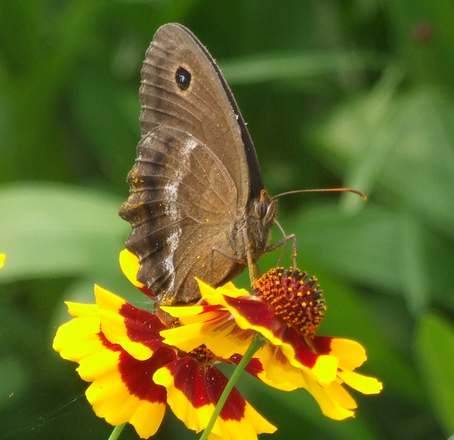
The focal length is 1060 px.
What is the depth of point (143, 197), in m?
0.17
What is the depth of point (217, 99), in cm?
16.7
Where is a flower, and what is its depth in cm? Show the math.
Position in the image: (283, 333)
Opposite edges: (162, 308), (380, 387)
Size in pixels = sqrt((380 - 162)**2 + (387 - 308)**2) = 232 px
Real size ~ 3.2 cm
Depth = focal length * real size / size in pixels = 1060 * 3.2 / 232 = 14.6 cm
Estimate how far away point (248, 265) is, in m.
0.16
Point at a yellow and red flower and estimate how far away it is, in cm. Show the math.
Position in the image: (151, 369)
Opposite edges: (69, 322), (273, 431)
Size in pixels = sqrt((273 - 69)**2 + (431 - 322)**2) = 231 px
Real size ~ 3.2 cm
Depth = focal length * real size / size in pixels = 1060 * 3.2 / 231 = 14.7 cm
